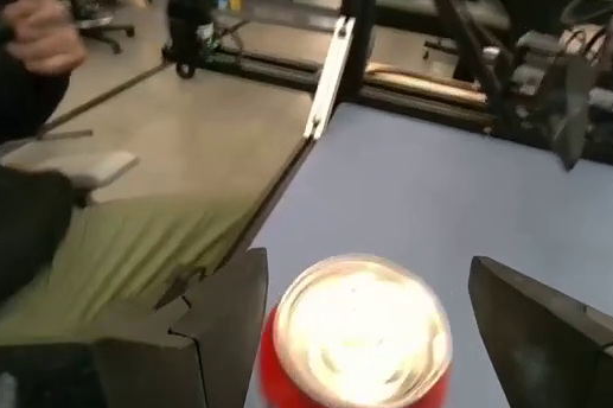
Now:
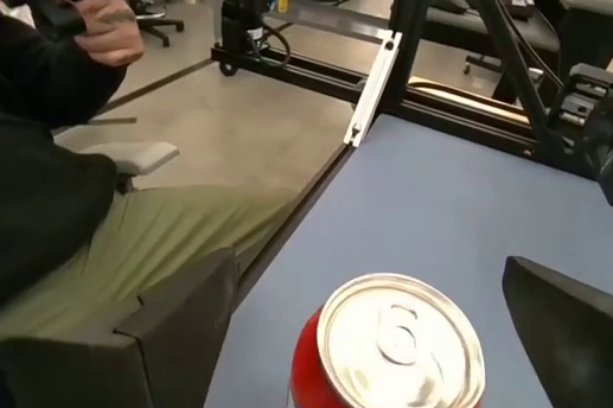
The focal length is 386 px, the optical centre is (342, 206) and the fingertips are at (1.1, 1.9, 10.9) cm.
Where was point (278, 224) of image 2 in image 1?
[242, 224]
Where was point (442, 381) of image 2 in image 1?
[412, 357]
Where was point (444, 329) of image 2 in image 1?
[410, 305]
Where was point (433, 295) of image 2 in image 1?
[400, 274]
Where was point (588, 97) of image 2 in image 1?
[537, 67]
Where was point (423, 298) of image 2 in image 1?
[390, 277]
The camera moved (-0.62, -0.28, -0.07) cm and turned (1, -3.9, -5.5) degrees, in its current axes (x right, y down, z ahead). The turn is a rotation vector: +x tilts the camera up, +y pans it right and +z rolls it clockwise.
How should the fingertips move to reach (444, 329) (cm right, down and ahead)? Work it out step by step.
Same point in image 1: (410, 305)
Lens distortion: small
With the camera's turn undone = (410, 305) rotated by (-1, 3.9, 5.5) degrees = (427, 321)
Disparity in x = 427 − 444 = -17 px
Pixels from centre = 427 − 342 = 85 px
Depth = (focal length × move right − pixels from centre × move ahead) / disparity = (386 × (-0.62) − 85 × (-0.07)) / (-17) = (-239.32 − (-5.95)) / (-17) = -233.37 / (-17) = 13.7 cm
Right of the camera = (x − centre x) × depth / focal length = (444 − 342) × 13.7 / 386 = 3.6 cm
Down from the camera = (y − centre y) × depth / focal length = (329 − 206) × 13.7 / 386 = 4.4 cm
Offset = (right, down, depth) − fingertips = (3.6, 4.4, 13.7) − (1.1, 1.9, 10.9) = (2.5, 2.5, 2.8) cm
Between the fingers? no
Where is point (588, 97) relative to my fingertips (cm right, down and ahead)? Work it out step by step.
Same point in image 1: (537, 67)
Lens distortion: small
With the camera's turn undone = (537, 67) rotated by (-1, 3.9, 5.5) degrees = (583, 90)
Disparity in y = 90 − 97 = -7 px, too small to triangulate
Depth by eye ≈ 28.6 cm
Right of the camera ≈ 18.5 cm
Down from the camera ≈ -8.1 cm
Offset = (right, down, depth) − fingertips = (18.5, -8.1, 28.6) − (1.1, 1.9, 10.9) = (17.4, -10.0, 17.7) cm
Between the fingers? no
